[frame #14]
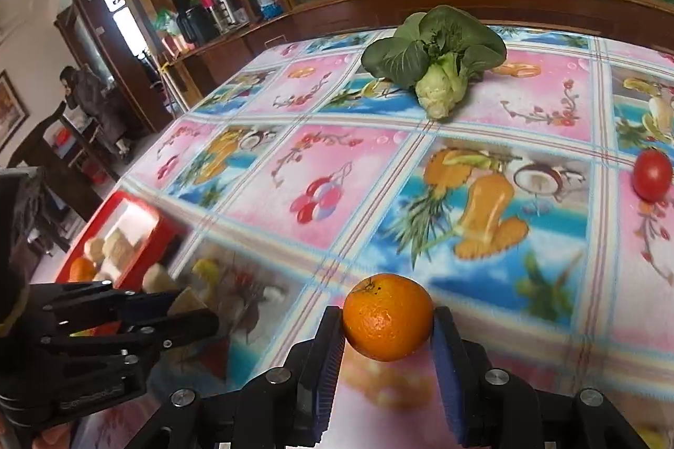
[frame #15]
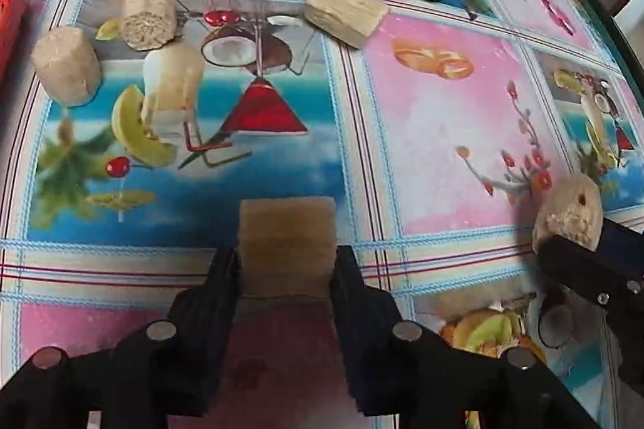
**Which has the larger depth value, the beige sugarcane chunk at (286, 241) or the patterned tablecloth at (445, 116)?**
The patterned tablecloth

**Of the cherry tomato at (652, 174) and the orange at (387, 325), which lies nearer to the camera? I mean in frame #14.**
The orange

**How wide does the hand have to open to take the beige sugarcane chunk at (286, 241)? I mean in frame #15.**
2.7 cm

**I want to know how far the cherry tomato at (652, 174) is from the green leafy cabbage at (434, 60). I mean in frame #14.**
18.3 cm

